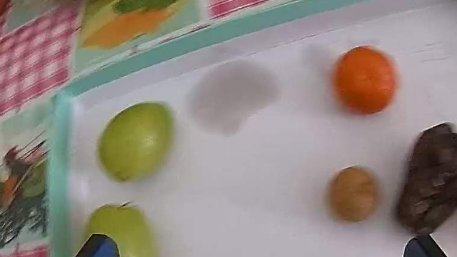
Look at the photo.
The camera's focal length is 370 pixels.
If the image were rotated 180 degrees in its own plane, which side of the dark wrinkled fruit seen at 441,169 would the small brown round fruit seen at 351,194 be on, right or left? right
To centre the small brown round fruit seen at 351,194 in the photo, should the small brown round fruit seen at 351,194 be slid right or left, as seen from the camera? left
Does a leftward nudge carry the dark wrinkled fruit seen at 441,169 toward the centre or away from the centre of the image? toward the centre
